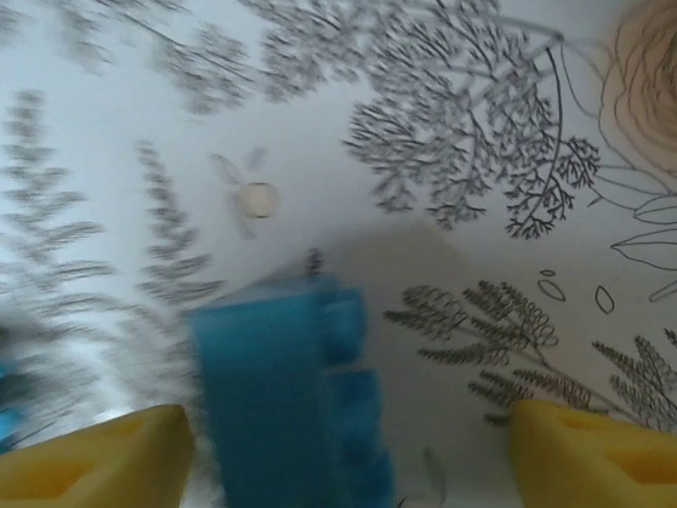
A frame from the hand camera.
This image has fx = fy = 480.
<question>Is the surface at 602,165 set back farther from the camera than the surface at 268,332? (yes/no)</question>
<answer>yes</answer>
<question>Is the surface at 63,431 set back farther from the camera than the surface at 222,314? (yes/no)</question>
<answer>yes</answer>
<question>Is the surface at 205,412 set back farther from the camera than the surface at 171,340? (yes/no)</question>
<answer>no</answer>
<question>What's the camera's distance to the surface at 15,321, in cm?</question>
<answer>10.7 centimeters</answer>
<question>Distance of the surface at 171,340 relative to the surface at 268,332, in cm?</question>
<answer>4.4 centimeters</answer>
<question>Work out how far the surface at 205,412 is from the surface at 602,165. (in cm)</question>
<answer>8.4 centimeters</answer>
